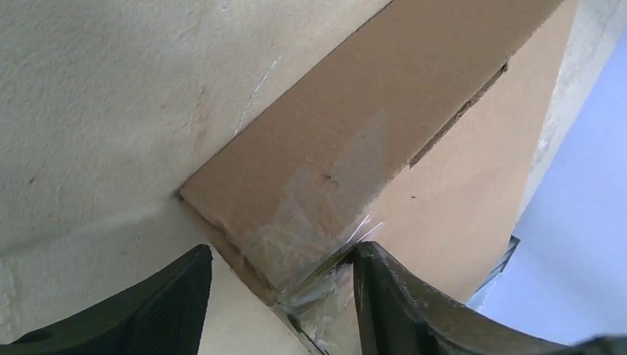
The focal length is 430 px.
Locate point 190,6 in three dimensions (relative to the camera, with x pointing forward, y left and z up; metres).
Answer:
(0.130, 0.037, 0.052)

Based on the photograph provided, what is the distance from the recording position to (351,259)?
14.6 cm

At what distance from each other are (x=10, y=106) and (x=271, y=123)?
0.085m

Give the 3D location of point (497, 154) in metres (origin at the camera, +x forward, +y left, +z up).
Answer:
(0.207, -0.088, 0.011)

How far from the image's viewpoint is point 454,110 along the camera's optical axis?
150 mm

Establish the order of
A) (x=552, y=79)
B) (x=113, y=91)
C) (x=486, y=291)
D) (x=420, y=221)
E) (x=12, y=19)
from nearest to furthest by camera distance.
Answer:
(x=12, y=19), (x=113, y=91), (x=420, y=221), (x=552, y=79), (x=486, y=291)

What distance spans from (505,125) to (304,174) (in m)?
0.102

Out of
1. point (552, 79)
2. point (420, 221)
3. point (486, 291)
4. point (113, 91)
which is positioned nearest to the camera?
point (113, 91)

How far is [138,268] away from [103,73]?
0.080m

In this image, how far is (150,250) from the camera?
0.168 m

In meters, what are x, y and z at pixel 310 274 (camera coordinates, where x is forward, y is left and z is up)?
(0.131, 0.001, -0.029)

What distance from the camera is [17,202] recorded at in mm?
122

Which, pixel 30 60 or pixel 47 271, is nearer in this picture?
pixel 30 60

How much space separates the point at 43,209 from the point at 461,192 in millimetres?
164

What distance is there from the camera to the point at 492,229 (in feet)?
0.911

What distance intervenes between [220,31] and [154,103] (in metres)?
0.032

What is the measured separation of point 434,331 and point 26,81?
113 millimetres

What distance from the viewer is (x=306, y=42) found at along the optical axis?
172 millimetres

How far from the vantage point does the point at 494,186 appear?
0.231 m

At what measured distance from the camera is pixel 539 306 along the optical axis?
766 mm

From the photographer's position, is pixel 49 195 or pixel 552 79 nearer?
pixel 49 195

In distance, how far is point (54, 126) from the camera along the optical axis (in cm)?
11.9

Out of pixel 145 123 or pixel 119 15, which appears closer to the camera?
pixel 119 15
